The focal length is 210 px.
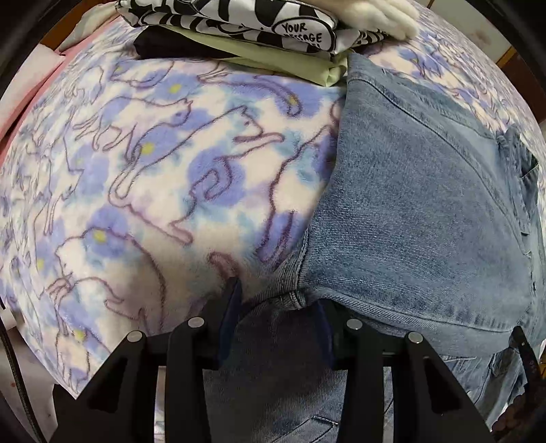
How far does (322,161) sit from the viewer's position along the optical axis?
0.144 metres

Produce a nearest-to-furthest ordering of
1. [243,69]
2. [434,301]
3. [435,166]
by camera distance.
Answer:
[434,301] < [435,166] < [243,69]

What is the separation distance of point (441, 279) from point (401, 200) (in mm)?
59

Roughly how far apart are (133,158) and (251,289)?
140 millimetres

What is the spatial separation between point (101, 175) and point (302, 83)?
198 millimetres

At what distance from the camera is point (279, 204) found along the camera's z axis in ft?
0.456

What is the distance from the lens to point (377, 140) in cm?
12.3

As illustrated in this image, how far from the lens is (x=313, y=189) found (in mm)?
140

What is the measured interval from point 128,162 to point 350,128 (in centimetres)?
17.5

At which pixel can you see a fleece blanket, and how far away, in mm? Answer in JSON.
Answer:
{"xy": [153, 170], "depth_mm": 137}

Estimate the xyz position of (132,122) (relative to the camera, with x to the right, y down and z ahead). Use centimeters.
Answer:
(-13.2, -10.3, 14.7)

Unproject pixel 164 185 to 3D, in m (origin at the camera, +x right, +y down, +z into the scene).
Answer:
(-0.078, -0.033, 0.135)

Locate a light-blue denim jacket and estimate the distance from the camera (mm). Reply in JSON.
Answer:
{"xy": [426, 211], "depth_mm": 109}

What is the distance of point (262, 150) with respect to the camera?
0.145 m

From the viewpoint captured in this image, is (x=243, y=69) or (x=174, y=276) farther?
(x=243, y=69)

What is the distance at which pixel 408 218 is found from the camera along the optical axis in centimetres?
10.8

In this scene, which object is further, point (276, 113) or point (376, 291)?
point (276, 113)

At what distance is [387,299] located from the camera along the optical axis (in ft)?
0.313

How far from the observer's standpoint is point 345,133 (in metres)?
0.128
